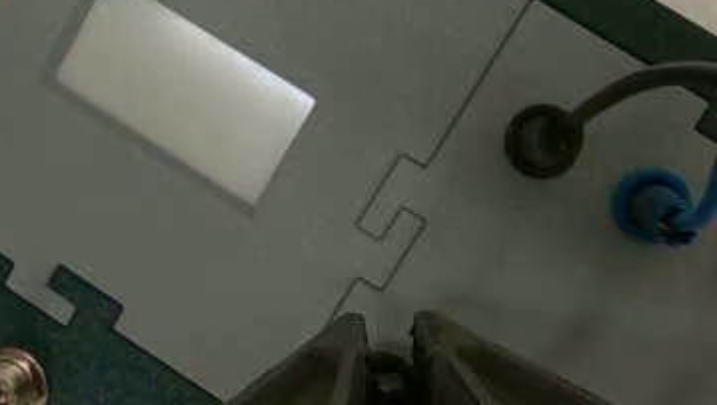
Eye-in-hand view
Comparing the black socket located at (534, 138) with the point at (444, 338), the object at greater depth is the black socket located at (534, 138).
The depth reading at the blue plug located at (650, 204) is 154 mm.
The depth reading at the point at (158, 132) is 169 mm.
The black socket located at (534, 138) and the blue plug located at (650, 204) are 24 mm apart.
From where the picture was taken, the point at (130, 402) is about 175 mm away.
